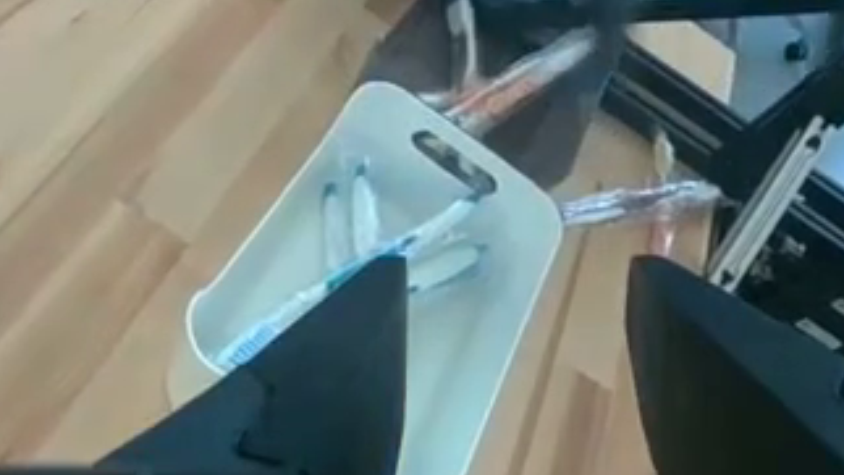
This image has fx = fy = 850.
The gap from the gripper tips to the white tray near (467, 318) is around 395 mm.
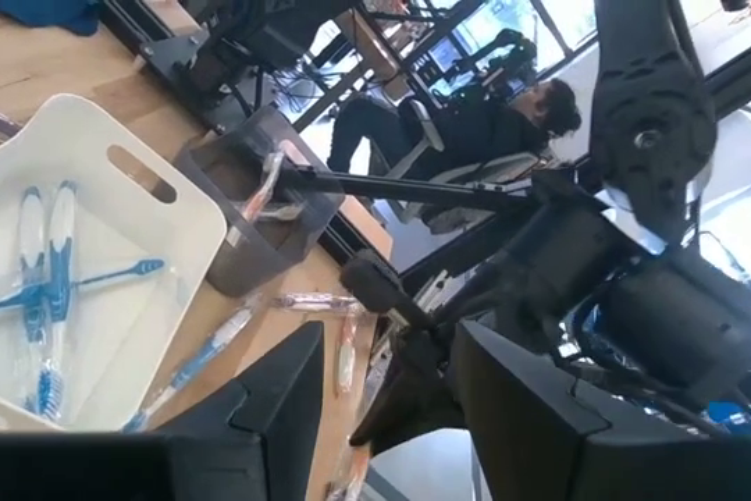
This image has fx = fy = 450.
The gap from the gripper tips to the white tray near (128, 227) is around 312 mm.
